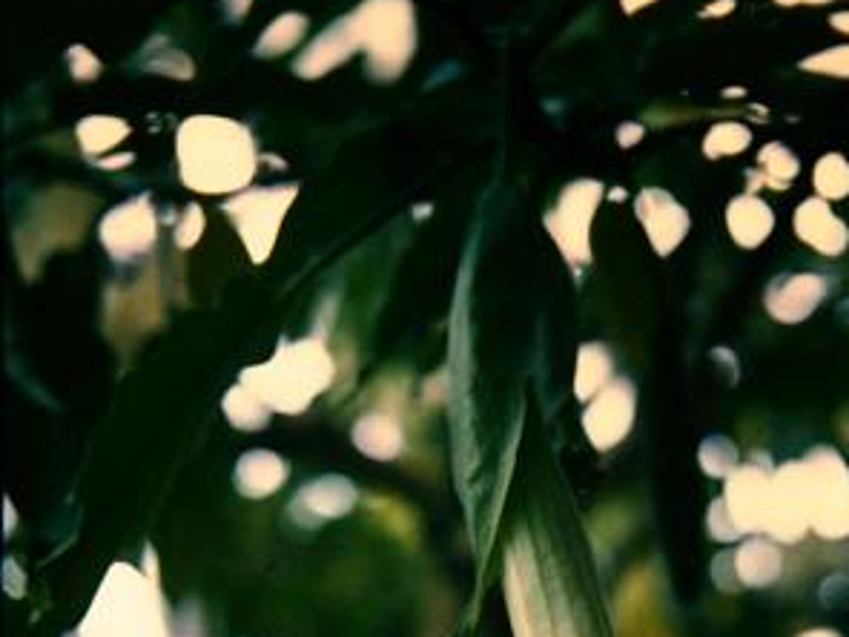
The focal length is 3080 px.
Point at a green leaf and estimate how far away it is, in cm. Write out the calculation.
Pixel: (506, 357)
Opposite edges: (471, 621), (517, 190)
Size in the image = √((517 - 471)² + (621 - 190)²) = 433 px
Physical size ≈ 14.2 cm
Distance = focal length × physical size / size in the image = 3080 × 14.2 / 433 = 101.0 cm
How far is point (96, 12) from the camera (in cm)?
109.3
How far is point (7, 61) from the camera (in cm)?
110.4
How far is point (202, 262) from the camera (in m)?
1.351
